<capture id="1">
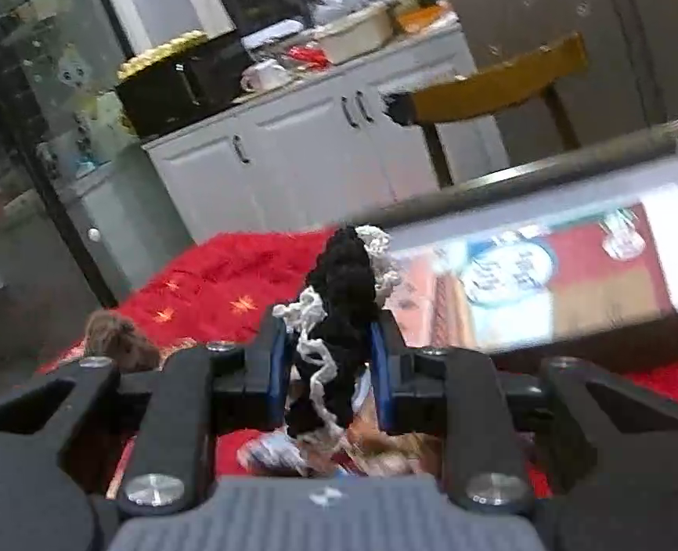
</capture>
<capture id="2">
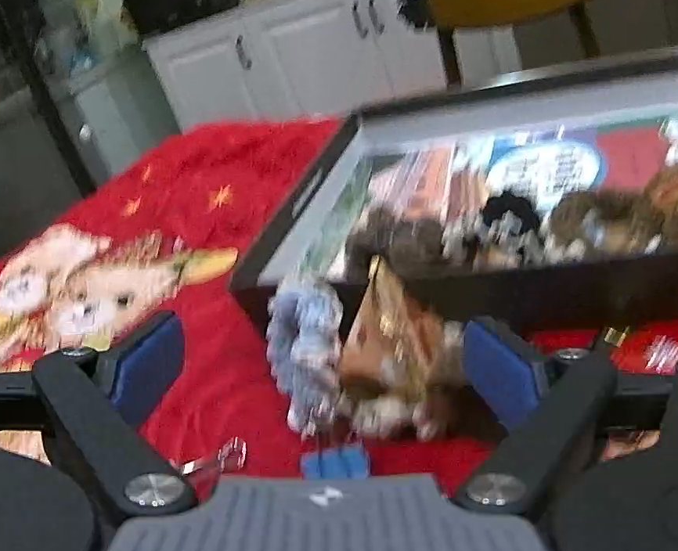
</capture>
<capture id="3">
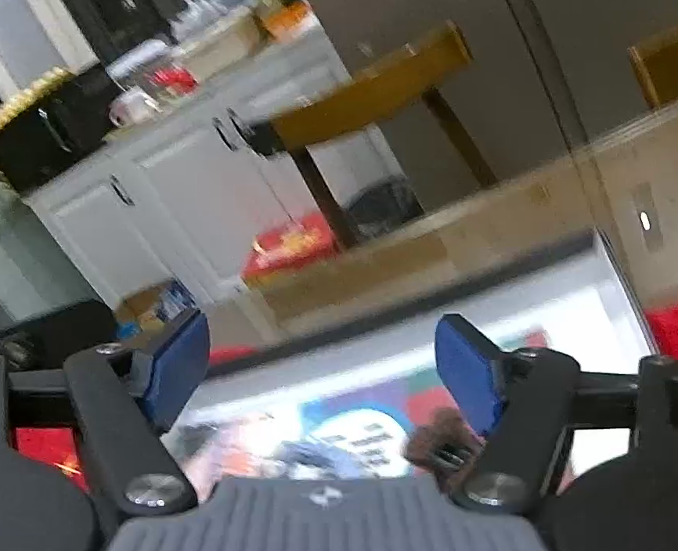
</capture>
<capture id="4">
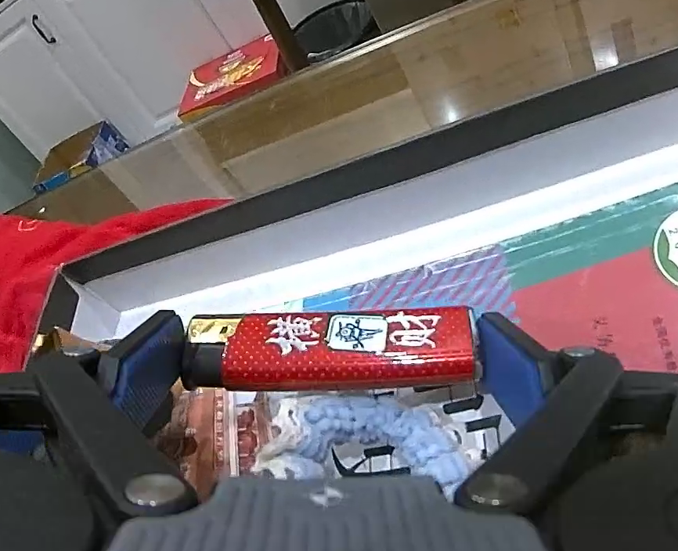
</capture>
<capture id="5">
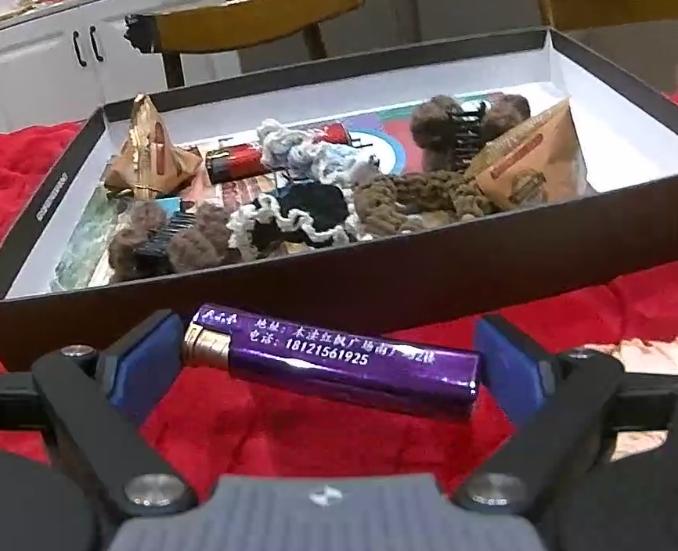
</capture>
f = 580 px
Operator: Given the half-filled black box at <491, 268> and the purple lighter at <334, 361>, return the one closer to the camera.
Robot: The purple lighter
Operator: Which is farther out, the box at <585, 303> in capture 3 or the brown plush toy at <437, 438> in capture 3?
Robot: The box
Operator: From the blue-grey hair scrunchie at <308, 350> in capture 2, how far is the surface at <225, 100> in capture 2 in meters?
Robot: 1.99 m
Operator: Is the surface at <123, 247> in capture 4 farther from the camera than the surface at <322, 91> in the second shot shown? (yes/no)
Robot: No
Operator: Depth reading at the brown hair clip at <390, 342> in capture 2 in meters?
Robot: 0.22 m
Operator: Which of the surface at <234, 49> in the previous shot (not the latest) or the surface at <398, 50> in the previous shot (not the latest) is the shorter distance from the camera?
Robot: The surface at <398, 50> in the previous shot (not the latest)
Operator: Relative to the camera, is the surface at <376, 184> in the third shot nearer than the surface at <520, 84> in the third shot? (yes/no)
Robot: No
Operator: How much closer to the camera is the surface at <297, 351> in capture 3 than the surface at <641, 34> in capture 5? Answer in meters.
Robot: 0.14 m
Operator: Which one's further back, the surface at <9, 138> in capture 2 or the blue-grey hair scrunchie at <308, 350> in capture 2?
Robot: The surface at <9, 138> in capture 2
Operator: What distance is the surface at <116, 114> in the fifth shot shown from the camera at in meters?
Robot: 0.36 m
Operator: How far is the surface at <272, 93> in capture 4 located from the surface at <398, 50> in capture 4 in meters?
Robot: 0.09 m
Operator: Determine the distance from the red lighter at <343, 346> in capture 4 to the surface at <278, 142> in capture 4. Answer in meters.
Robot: 0.21 m
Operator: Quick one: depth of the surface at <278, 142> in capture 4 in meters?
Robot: 0.32 m
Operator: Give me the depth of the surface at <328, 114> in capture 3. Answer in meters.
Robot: 1.01 m
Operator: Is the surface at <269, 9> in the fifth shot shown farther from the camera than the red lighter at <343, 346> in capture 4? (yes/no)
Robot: Yes
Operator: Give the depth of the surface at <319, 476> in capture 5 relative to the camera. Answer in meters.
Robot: 0.17 m
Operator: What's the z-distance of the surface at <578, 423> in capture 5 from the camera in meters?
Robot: 0.08 m
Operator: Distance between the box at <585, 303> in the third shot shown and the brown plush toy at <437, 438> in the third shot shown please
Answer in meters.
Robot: 0.12 m
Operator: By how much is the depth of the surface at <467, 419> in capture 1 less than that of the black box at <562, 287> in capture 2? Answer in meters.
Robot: 0.15 m
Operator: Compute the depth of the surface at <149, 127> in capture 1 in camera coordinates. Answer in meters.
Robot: 2.18 m
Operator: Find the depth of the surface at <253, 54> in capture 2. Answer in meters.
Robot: 1.90 m
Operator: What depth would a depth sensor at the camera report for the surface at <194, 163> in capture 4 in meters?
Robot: 0.35 m
